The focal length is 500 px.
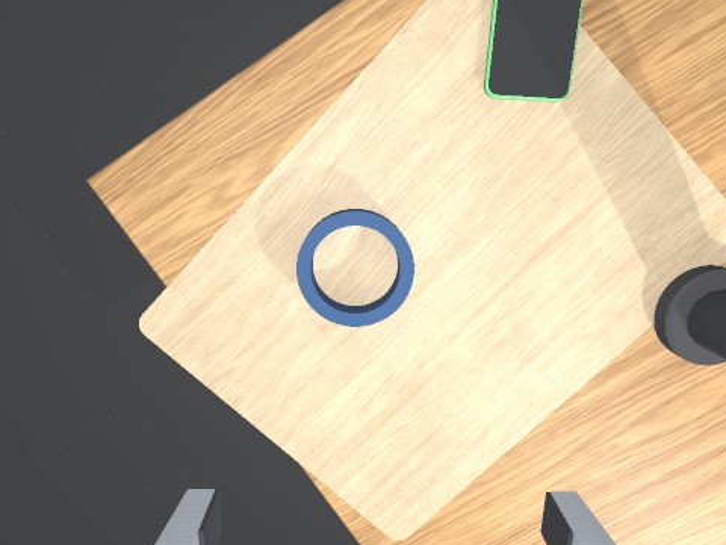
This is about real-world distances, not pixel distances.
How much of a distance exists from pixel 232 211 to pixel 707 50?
0.416 m

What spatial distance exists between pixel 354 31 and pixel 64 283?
102.1cm

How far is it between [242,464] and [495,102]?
1.114 m

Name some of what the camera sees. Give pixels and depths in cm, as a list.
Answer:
- phone (537, 9): 39.6 cm

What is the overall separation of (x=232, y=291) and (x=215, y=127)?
0.462ft

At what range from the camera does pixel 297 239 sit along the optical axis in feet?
1.438

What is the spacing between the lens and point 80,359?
117.4 cm

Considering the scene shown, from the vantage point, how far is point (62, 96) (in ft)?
3.448

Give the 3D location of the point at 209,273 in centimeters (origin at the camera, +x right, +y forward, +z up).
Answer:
(-13.7, 44.3, -0.1)

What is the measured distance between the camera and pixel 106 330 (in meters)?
1.160

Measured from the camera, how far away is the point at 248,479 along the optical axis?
125.0 cm

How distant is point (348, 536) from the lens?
50.88 inches

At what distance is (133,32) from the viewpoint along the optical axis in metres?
1.029

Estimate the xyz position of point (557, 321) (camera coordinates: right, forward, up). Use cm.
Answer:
(18.0, 45.9, -4.6)

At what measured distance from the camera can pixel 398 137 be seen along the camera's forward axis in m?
0.422
